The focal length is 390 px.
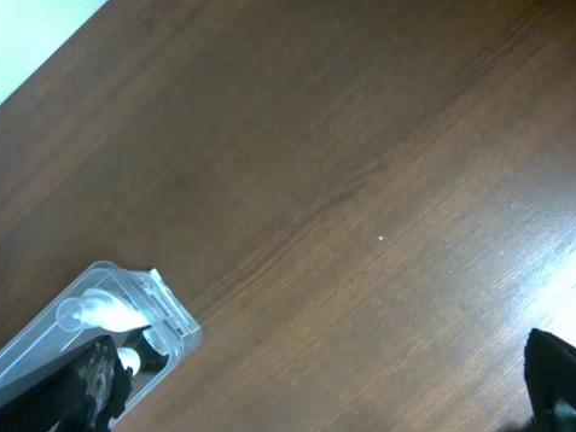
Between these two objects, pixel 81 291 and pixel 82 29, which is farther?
pixel 82 29

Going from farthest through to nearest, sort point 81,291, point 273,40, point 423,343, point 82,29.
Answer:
point 82,29 → point 273,40 → point 423,343 → point 81,291

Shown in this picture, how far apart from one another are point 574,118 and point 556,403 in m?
0.461

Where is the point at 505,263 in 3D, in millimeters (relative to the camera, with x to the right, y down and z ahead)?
(242, 53, 424)

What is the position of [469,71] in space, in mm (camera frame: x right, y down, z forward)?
(214, -170, 449)

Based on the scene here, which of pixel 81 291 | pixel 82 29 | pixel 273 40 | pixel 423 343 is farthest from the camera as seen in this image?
pixel 82 29

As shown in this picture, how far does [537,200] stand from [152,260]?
1.508 ft

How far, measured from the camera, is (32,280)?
20.61 inches

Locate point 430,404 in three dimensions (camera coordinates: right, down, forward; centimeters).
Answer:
(15.8, 20.9, 42.5)

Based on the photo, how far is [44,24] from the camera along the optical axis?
50.9 cm

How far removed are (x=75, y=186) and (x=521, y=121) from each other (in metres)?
0.557

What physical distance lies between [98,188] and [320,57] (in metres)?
0.330

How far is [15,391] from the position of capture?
0.068 metres

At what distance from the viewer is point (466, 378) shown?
0.421 m

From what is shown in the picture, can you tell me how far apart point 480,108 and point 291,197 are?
243 mm

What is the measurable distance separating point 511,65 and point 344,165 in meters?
0.226

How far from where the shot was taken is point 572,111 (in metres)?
0.424

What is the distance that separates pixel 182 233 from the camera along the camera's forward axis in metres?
0.493

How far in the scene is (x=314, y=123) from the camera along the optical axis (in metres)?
0.475

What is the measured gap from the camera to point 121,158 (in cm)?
51.7

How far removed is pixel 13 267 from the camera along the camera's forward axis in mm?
530

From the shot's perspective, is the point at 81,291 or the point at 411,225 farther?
the point at 411,225

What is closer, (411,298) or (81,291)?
(81,291)
